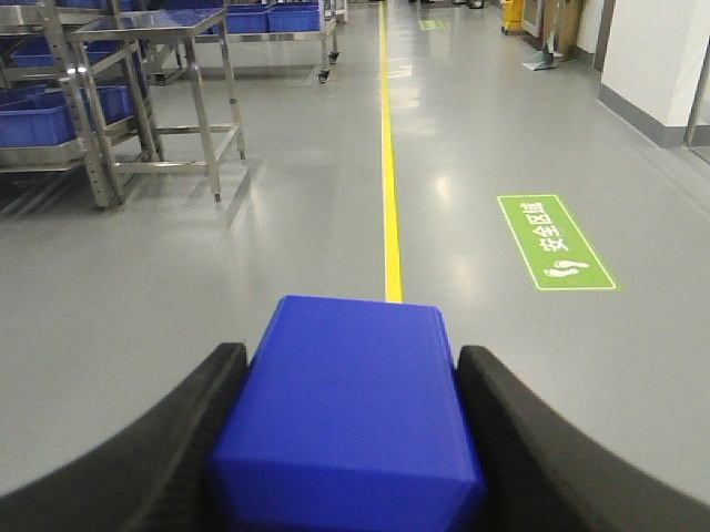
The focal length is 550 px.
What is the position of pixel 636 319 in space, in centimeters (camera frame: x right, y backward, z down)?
(87.1, -170.9, 22.5)

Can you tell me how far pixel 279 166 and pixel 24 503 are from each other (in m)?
2.950

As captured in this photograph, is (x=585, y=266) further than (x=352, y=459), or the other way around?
(x=585, y=266)

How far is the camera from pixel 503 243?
2152 mm

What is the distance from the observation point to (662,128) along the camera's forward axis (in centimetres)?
293.2

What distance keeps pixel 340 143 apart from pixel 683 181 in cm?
177.0

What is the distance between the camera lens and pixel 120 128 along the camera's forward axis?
2.873 m

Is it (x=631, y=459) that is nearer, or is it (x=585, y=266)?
(x=631, y=459)

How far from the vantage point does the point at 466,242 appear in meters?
2.163

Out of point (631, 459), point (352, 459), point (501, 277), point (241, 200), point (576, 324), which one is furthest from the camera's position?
point (241, 200)

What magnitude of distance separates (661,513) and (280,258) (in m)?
2.072

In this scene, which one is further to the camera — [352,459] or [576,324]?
[576,324]

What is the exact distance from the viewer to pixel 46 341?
1.727 metres

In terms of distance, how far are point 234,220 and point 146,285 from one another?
54.6 centimetres

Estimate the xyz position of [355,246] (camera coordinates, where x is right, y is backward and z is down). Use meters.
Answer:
(0.005, -2.172, -0.002)

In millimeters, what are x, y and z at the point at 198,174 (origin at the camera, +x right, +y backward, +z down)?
(-821, -2891, -383)

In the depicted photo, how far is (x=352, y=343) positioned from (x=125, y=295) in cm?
198.9

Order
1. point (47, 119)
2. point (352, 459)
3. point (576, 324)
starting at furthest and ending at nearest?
point (47, 119) → point (576, 324) → point (352, 459)

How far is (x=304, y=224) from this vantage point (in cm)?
235.7

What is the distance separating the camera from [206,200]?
102.82 inches

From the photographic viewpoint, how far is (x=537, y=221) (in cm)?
229.4

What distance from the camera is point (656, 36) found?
9.672 feet

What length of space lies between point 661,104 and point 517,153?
792 millimetres
